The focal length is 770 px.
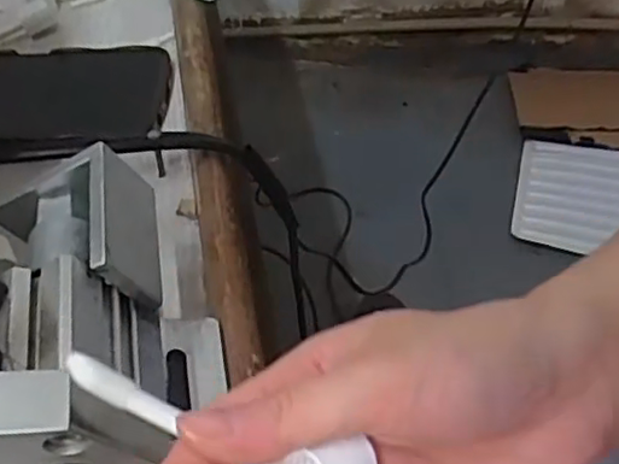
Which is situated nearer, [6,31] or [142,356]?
[142,356]

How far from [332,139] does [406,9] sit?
294 mm

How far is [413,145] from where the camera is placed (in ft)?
4.976

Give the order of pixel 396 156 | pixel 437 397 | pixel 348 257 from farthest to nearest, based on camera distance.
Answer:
pixel 396 156 → pixel 348 257 → pixel 437 397

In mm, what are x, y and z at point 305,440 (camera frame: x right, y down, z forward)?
(-1, 55, 204)

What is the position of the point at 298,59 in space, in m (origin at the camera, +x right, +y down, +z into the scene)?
(-0.023, -0.370, 1.635)

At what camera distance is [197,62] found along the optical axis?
464mm

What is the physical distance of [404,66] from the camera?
5.225ft

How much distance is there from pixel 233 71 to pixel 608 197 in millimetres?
737

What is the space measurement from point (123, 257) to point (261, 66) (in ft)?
4.318

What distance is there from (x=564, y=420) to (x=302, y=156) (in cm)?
129.0

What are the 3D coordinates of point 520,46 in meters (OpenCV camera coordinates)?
(0.420, -0.369, 1.518)

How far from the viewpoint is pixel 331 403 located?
0.206 metres

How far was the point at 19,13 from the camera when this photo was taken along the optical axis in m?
0.511

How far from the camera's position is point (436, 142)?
4.982 ft

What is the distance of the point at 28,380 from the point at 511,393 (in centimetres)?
14.0

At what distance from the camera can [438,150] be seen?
150.6 cm

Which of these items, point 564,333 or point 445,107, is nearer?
point 564,333

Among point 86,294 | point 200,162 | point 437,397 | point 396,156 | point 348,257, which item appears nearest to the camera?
point 437,397

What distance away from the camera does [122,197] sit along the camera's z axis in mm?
300

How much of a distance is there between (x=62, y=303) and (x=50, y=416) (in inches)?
1.64

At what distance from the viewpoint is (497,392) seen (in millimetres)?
210

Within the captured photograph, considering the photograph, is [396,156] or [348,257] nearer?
[348,257]
